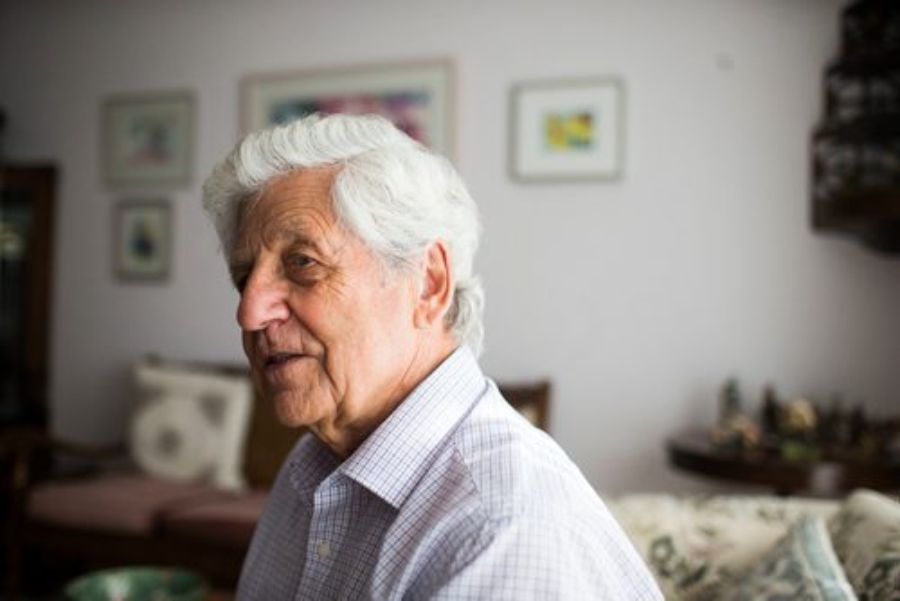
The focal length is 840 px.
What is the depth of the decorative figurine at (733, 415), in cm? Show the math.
Opposite edges: (735, 378), (735, 451)
Actual size ≈ 25.6 cm
Size in the image = 451 - 378 = 73 px
Distance from the camera = focal length × actual size / size in the image = 840 × 25.6 / 73 = 294.6 cm
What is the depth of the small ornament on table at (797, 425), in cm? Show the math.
Opposite edges: (798, 398), (800, 460)
Actual size ≈ 21.6 cm
Size in the image = √((800 - 798)² + (460 - 398)²) = 62 px
Distance from the camera = focal length × actual size / size in the image = 840 × 21.6 / 62 = 292.6 cm
